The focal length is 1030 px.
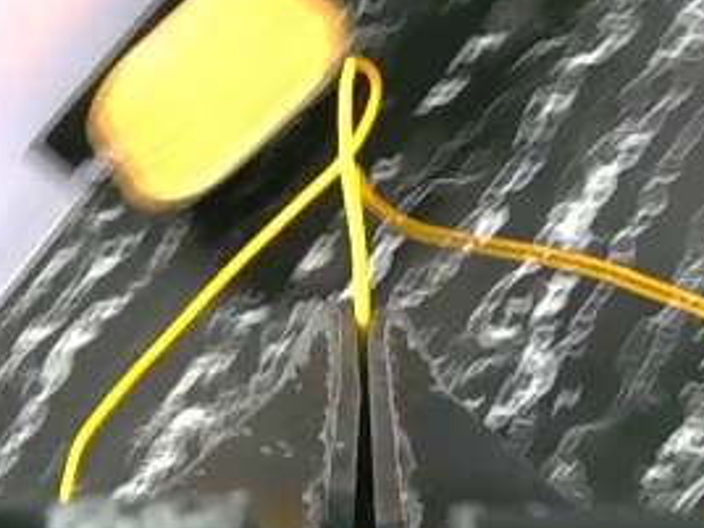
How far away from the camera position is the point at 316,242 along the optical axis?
73.0 centimetres

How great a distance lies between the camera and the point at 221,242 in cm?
76.8

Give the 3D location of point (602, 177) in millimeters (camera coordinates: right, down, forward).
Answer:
(160, -56, 651)

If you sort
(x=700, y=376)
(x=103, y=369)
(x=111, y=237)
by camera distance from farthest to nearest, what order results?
(x=111, y=237), (x=103, y=369), (x=700, y=376)

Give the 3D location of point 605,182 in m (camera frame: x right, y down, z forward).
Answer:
(0.161, -0.052, 0.649)

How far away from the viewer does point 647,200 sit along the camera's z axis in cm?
63.0

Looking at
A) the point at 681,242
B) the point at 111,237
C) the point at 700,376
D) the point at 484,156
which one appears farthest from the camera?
the point at 111,237

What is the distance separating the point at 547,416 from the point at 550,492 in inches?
20.53

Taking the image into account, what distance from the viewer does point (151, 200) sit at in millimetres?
829

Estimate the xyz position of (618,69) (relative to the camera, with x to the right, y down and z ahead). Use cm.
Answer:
(18.0, -13.1, 68.4)

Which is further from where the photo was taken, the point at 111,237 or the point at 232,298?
the point at 111,237

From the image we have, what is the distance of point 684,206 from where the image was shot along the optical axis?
2.024ft

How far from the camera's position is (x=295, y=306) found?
0.71 m

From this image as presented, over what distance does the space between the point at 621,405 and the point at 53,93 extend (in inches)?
21.21

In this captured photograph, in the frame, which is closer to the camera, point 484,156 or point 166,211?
point 484,156

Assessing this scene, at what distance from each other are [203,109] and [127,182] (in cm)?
10.4

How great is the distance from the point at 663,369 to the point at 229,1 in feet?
1.52

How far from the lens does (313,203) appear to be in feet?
2.45

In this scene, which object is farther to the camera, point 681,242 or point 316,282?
point 316,282

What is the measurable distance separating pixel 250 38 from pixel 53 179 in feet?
0.73

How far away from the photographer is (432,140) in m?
0.73

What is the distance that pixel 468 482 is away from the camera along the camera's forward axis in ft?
0.28

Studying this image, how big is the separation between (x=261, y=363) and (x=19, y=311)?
246 millimetres
